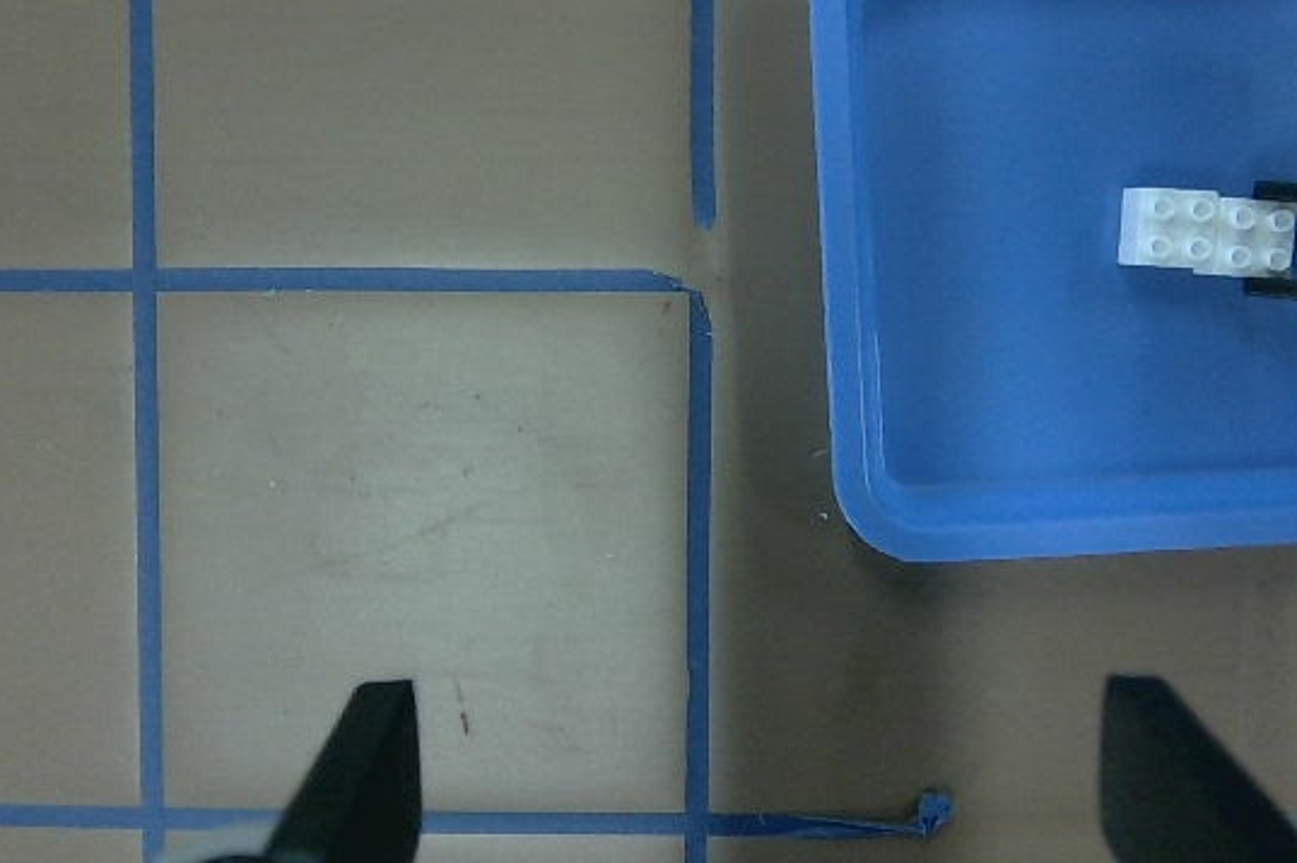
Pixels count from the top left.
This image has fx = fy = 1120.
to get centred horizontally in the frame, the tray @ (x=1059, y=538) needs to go left.
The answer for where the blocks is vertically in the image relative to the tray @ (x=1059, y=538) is up.
